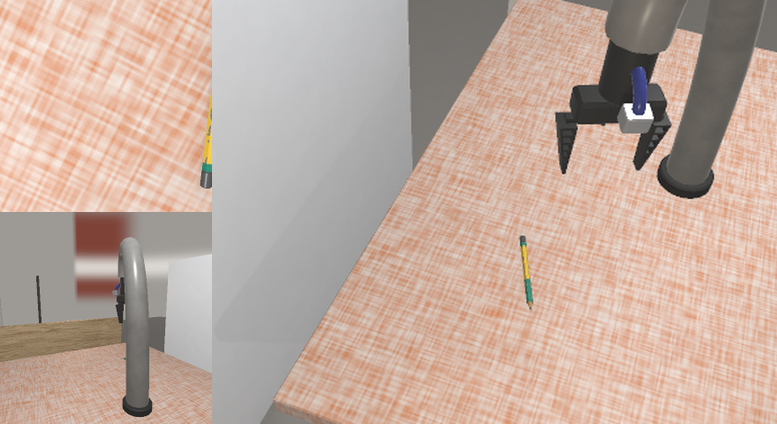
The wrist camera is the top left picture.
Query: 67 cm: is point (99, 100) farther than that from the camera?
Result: no
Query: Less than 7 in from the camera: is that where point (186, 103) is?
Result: no
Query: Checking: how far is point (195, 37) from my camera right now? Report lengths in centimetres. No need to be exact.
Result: 32 cm
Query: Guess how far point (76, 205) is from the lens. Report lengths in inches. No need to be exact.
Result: 13 in
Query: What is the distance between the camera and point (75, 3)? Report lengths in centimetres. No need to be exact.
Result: 32 cm
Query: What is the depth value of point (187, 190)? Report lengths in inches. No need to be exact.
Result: 13 in
